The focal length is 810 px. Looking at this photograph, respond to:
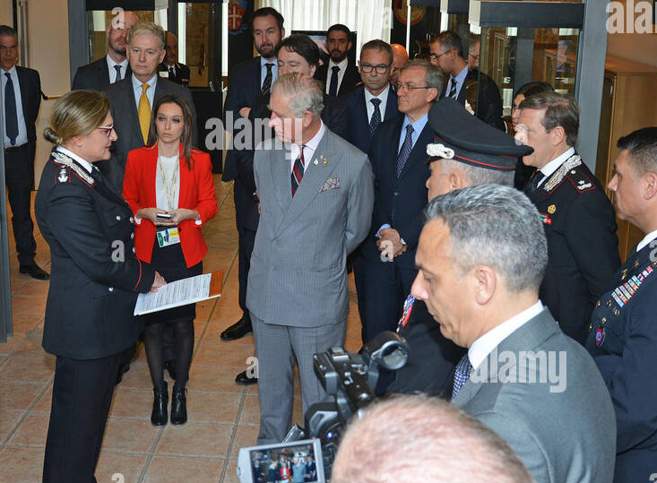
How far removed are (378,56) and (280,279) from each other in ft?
8.05

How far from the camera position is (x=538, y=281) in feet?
5.79

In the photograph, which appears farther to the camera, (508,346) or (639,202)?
(639,202)

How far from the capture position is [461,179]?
265 centimetres

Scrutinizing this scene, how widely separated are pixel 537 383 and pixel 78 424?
2218 mm

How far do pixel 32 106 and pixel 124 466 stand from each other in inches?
147

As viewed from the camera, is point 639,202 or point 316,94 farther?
point 316,94

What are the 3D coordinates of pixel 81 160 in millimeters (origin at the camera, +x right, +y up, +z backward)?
(-972, 315, -3105)

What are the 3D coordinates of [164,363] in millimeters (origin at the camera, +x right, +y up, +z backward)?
(-925, -684, -4565)

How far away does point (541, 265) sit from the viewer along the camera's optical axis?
1766 mm

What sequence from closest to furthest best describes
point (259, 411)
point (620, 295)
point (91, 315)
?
point (620, 295), point (91, 315), point (259, 411)

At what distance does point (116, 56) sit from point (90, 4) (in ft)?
3.26

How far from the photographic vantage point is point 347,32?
7.07m

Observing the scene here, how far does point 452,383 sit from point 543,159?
57.7 inches

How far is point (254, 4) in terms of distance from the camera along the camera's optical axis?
1171 cm

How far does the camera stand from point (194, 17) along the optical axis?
30.0 ft

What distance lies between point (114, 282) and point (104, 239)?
0.59ft

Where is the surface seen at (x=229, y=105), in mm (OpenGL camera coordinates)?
(-729, 998, -5854)

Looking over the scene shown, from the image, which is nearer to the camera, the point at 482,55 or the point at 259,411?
the point at 259,411

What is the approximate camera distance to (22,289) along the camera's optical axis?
6253mm

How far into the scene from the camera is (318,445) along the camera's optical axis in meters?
1.42

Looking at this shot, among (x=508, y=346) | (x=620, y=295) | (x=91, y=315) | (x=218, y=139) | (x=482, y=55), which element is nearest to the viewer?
(x=508, y=346)

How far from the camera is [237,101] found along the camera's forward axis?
5.82 meters
